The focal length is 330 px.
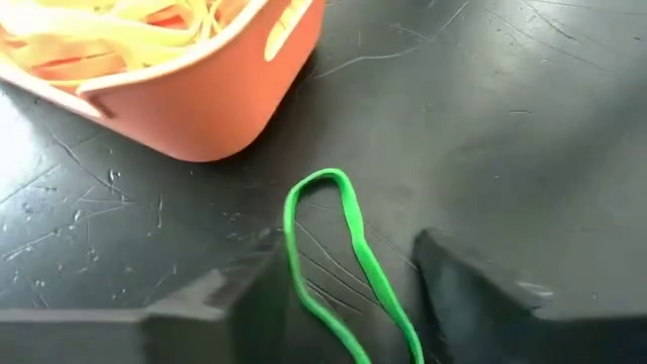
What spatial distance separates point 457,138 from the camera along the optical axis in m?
0.112

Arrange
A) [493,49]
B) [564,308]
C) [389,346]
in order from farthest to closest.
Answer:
1. [493,49]
2. [389,346]
3. [564,308]

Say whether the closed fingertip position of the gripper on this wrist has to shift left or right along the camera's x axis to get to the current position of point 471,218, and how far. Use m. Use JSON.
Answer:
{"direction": "right", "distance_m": 0.035}

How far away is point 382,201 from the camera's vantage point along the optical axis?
104 millimetres

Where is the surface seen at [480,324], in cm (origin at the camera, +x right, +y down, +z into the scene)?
(3.4, 3.1, 7.2)

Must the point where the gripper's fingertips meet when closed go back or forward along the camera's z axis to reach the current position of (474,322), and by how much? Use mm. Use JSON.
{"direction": "back", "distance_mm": 36}

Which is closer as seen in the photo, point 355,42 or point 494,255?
point 494,255

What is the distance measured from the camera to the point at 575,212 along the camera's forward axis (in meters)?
0.103

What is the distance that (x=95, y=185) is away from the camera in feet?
0.345

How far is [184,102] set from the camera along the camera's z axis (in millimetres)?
70

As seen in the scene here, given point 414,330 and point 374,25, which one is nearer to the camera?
point 414,330

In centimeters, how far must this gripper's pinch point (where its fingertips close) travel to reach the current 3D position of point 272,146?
4.3

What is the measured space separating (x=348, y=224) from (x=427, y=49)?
0.075 metres

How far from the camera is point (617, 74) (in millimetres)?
121

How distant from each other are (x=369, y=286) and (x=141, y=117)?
7.4 centimetres

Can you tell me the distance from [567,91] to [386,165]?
0.075m

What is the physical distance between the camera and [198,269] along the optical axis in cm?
9.6

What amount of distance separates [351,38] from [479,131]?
0.195 feet

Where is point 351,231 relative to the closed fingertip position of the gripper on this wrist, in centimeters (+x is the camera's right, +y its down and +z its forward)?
(-0.2, -0.5, -0.8)

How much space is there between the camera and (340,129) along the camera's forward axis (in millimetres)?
113

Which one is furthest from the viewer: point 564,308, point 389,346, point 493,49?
point 493,49

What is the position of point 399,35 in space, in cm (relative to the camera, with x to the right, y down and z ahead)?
(2.9, -5.8, 12.7)

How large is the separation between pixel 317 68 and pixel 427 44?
4.4cm

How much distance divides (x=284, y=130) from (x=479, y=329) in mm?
81

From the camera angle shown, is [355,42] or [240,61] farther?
[355,42]

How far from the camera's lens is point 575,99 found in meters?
0.117

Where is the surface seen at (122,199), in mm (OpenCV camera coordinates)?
(-65, 4, 104)
